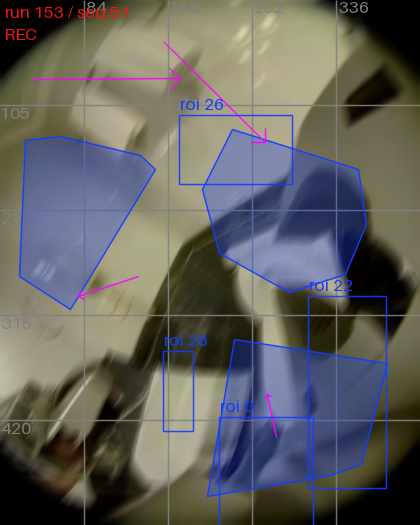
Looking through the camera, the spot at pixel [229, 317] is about 75 cm away.
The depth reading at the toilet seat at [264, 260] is 34 cm.
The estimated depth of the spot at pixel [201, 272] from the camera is 71 cm.
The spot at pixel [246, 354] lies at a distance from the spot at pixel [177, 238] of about 92 cm.
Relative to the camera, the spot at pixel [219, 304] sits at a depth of 73 cm.
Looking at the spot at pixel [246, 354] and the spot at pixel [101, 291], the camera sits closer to the spot at pixel [101, 291].
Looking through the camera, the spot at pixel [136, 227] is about 49 cm away.
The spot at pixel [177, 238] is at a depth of 63 cm.
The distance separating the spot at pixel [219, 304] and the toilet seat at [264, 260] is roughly 48 cm.
